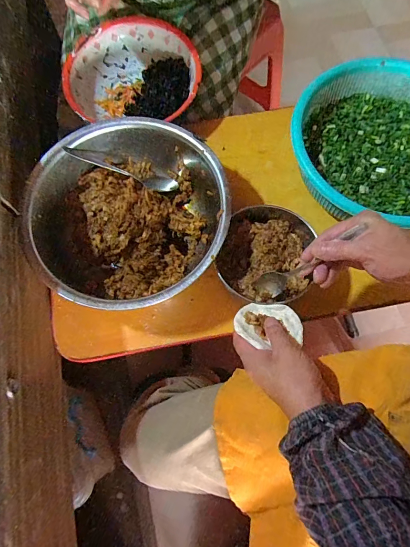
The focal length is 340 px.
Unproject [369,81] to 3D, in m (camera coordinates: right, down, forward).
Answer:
(0.270, -0.315, 0.545)

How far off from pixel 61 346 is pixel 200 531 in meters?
0.694

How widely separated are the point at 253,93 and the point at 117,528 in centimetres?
127.7

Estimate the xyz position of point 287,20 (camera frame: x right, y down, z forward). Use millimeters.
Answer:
(347, -1067, 1398)

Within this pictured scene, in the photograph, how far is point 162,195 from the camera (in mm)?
549

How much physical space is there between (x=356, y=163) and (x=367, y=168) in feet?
0.060

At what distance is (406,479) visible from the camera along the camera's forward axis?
0.285m

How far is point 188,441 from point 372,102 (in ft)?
1.985

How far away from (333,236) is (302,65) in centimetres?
131.4

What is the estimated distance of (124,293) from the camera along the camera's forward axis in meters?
0.500

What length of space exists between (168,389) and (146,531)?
0.533 meters

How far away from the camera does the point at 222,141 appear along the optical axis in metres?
0.609

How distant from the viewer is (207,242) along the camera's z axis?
0.521 metres

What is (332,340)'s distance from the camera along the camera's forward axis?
3.304ft

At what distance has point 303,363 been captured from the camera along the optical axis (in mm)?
356

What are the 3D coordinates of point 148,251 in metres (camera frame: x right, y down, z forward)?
(-0.088, -0.036, 0.530)

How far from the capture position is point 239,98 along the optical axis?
4.444ft

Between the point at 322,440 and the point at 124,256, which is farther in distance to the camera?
the point at 124,256

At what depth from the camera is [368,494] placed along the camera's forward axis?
0.892ft

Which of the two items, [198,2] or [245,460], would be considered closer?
[245,460]

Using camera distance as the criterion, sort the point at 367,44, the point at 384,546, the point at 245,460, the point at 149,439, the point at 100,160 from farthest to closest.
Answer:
the point at 367,44 > the point at 100,160 > the point at 149,439 > the point at 245,460 > the point at 384,546

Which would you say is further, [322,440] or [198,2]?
[198,2]

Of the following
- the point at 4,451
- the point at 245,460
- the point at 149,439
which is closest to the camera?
the point at 4,451
